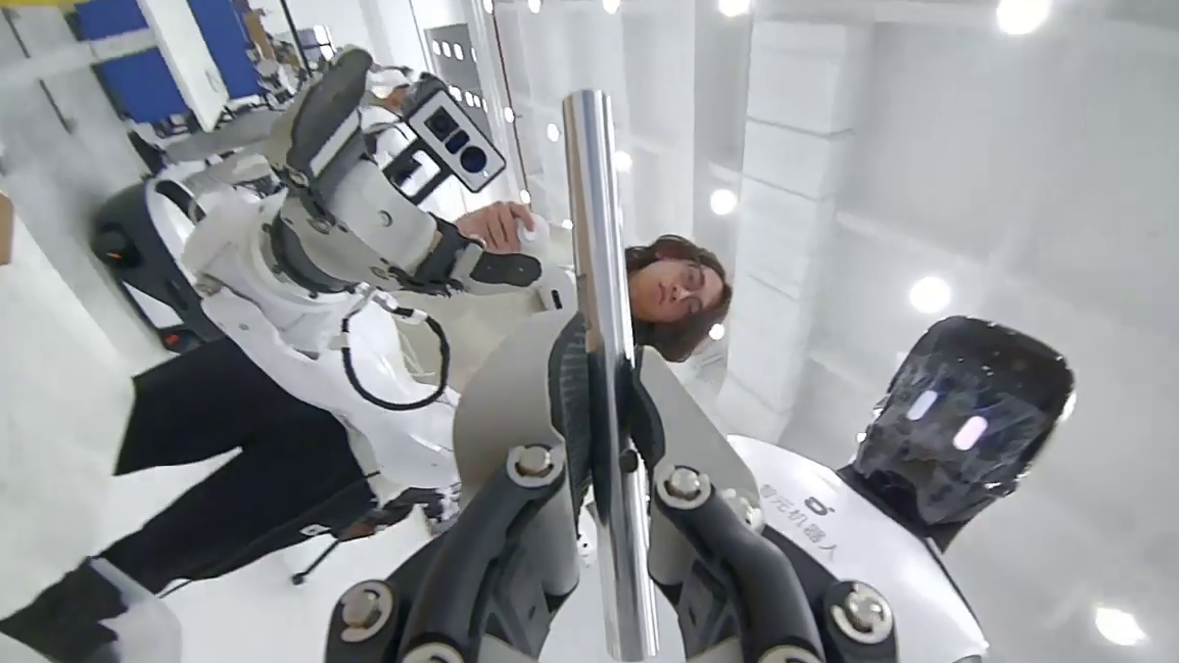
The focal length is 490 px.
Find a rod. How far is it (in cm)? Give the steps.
Position in the image: (599, 304)
Endpoints: (586, 89), (635, 660)
Size in the image = sqrt((635 - 586)^2 + (660 - 89)^2) = 573 px
Real size ≈ 14.8 cm
Distance = focal length * real size / size in the image = 490 * 14.8 / 573 = 12.7 cm
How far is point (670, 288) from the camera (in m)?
0.916
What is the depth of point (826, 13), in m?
3.276
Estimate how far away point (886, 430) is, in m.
0.515
